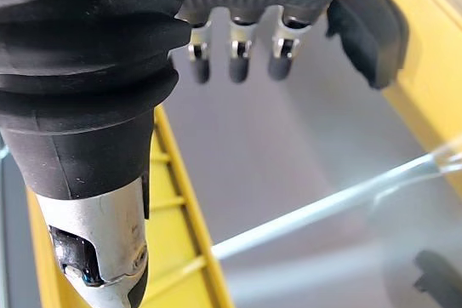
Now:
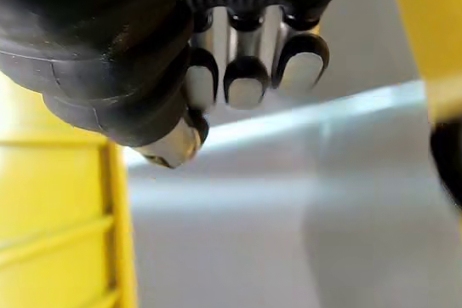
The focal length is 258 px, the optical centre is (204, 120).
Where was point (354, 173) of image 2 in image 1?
[412, 234]
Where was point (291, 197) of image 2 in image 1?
[364, 268]
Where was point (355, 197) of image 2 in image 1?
[421, 256]
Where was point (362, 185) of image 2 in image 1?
[422, 243]
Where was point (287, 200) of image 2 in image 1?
[361, 271]
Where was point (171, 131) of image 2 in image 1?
on the gripper
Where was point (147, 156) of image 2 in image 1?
on the gripper
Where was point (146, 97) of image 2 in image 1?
on the gripper
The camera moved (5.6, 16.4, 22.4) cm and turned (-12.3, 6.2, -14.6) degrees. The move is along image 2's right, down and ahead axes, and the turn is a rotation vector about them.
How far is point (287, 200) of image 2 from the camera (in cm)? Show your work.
In image 1: (361, 271)
Lens distortion: small
With the camera's turn undone = (361, 271) rotated by (12.3, -6.2, 14.6) degrees = (282, 225)
Parallax in y = 225 - 200 = 25 px
Pixels from centre = 225 - 120 = 105 px
Depth = (focal length * move down - pixels from centre * move ahead) / parallax = (258 * 16.4 - 105 * 22.4) / 25 = (4231.2 - 2352) / 25 = 1879.2 / 25 = 75.2 cm
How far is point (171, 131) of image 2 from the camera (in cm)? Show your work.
In image 1: it moves with the camera, so can't triangulate
Estimated depth ≈ 9.8 cm
